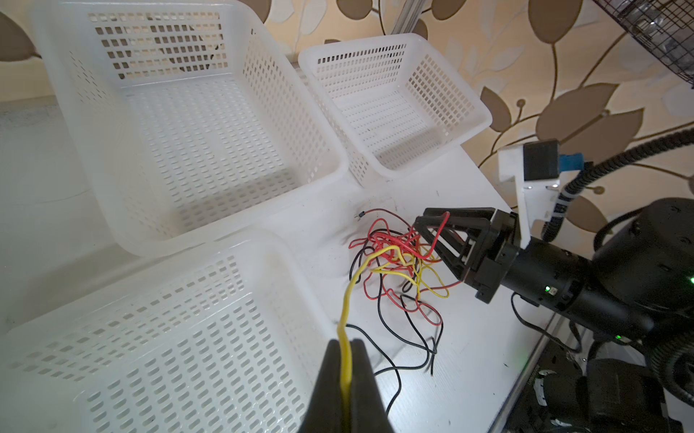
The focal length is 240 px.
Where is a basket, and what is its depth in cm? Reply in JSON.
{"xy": [206, 140], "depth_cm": 38.6}
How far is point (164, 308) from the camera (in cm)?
23.8
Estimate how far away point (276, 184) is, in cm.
39.5
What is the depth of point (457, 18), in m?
0.58
